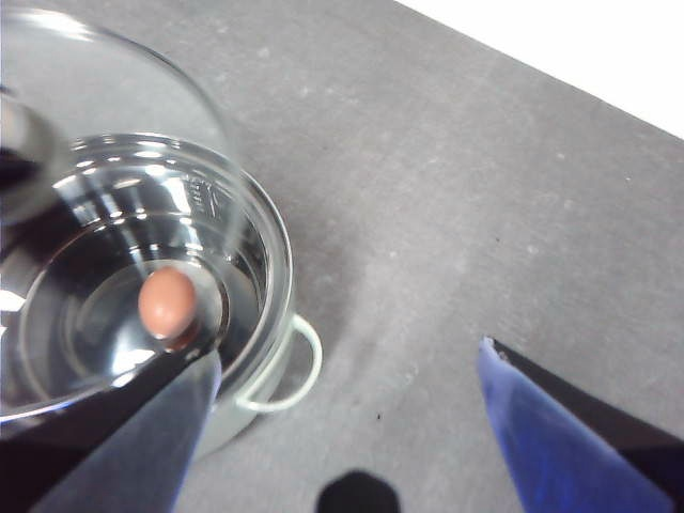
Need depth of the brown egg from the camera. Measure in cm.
I'd estimate 37.3 cm.
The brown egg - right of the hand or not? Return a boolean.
false
